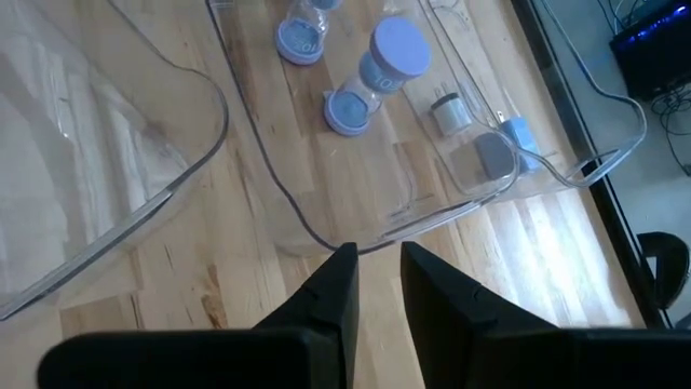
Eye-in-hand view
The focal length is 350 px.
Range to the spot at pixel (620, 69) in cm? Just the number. 245.7
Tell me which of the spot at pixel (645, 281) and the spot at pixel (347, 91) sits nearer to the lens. spot at pixel (347, 91)
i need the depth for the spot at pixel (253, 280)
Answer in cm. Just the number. 25.0
